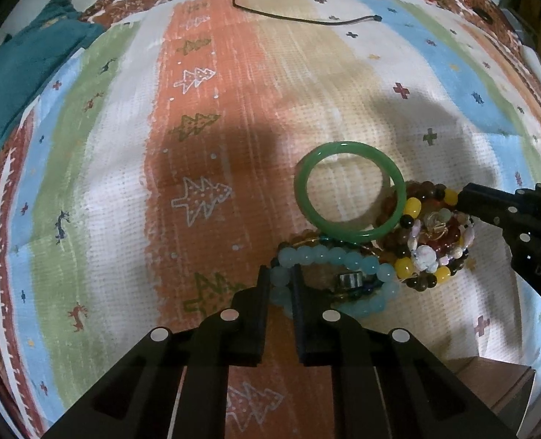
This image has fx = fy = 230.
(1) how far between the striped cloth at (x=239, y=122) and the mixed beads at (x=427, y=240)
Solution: 6.3 inches
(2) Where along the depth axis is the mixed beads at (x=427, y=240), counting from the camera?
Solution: 5.0 inches
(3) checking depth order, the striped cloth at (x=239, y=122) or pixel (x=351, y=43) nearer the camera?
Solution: the striped cloth at (x=239, y=122)
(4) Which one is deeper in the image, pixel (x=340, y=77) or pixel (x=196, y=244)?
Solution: pixel (x=340, y=77)
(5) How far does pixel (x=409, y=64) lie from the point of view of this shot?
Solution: 6.9 inches
